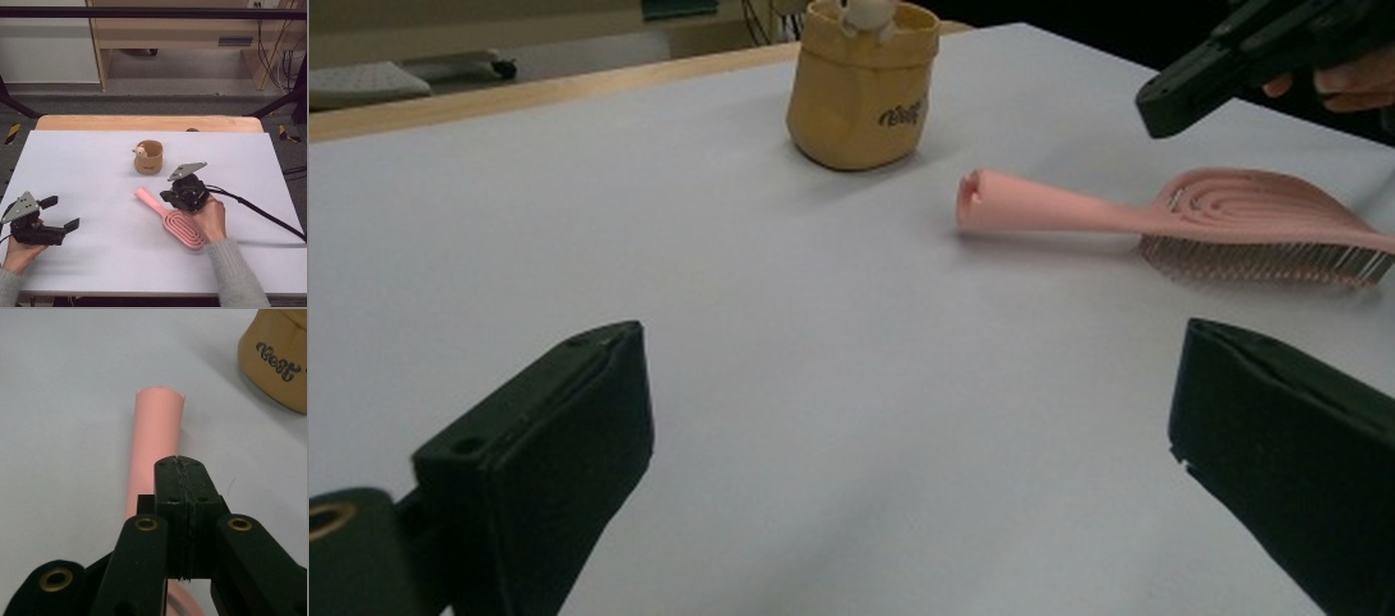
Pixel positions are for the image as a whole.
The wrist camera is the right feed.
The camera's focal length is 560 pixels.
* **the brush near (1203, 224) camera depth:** 27.0 cm.
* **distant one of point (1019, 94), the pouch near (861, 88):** Point (1019, 94).
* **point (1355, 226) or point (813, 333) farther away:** Point (1355, 226).
